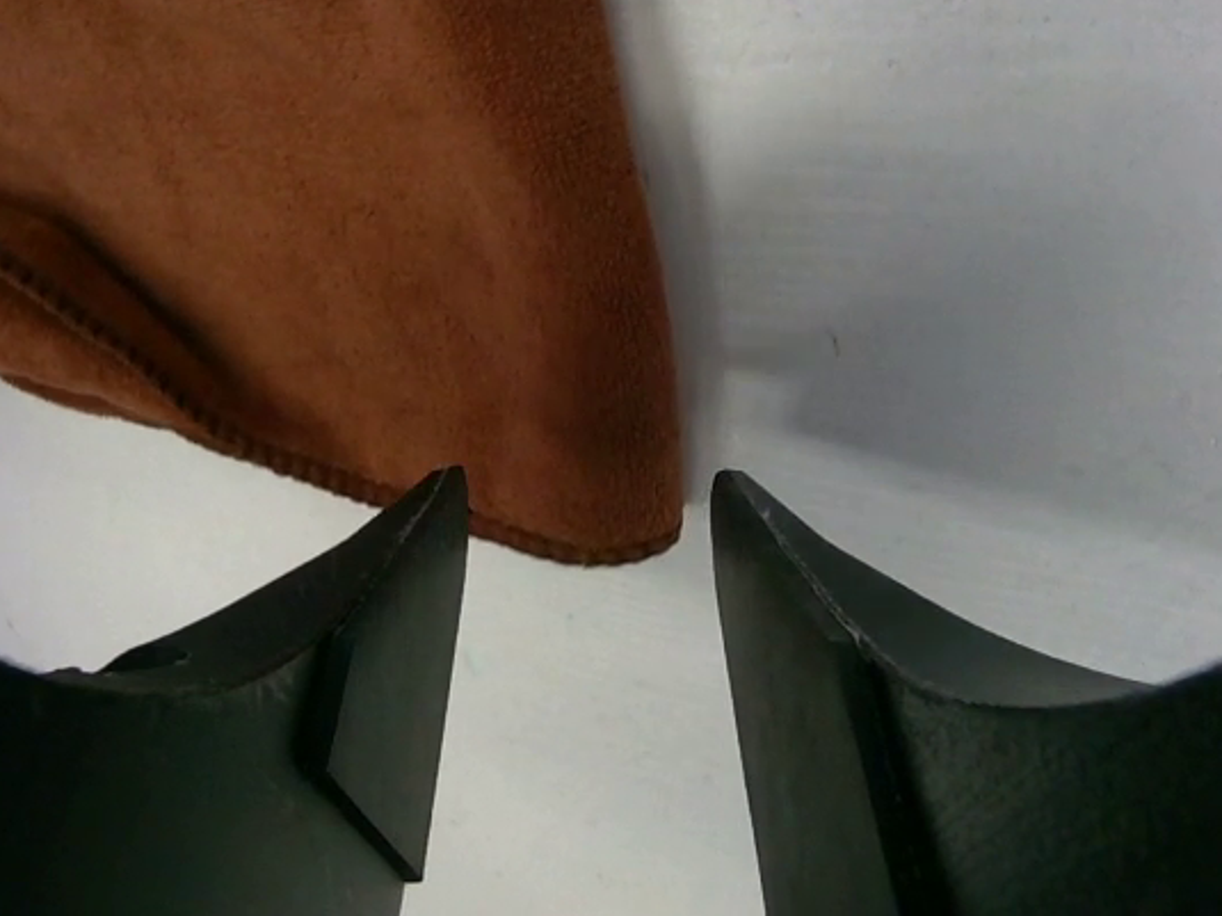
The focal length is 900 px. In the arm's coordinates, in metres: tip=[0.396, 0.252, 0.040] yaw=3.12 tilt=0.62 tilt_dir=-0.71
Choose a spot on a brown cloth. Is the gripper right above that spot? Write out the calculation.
Brown cloth: at (240, 154)
Going straight down, the gripper lands at: (616, 463)
Offset right in the picture ≈ -0.080 m
Offset up in the picture ≈ 0.044 m
Picture right, in the arm's axes = (cos(yaw), sin(yaw)) = (cos(3.12), sin(3.12)) = (-1.000, 0.022)
Picture up, in the arm's axes = (-sin(yaw), cos(yaw)) = (-0.022, -1.000)
Move = offset right × picture right + offset up × picture up = -0.080 × (-1.000, 0.022) + 0.044 × (-0.022, -1.000) = (0.079, -0.046) m
Goal = tip + move = (0.396, 0.252) + (0.079, -0.046) = (0.475, 0.206) m
Length of the move = √(0.079² + (-0.046)²) = 0.091 m
Lined up (within 0.02 m)? 0.091 ≥ 0.02, so no
